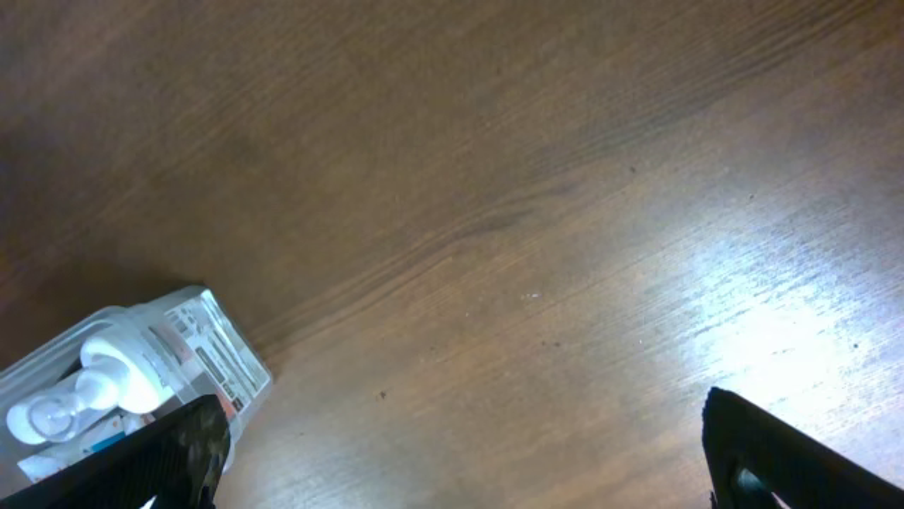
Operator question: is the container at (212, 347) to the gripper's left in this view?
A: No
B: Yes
B

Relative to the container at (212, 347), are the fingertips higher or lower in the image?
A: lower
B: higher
A

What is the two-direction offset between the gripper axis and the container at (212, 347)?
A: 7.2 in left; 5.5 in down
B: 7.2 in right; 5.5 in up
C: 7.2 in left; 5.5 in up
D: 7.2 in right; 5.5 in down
A

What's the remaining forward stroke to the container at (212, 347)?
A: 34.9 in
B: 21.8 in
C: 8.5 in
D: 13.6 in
C

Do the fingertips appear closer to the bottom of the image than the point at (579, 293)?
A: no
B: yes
B

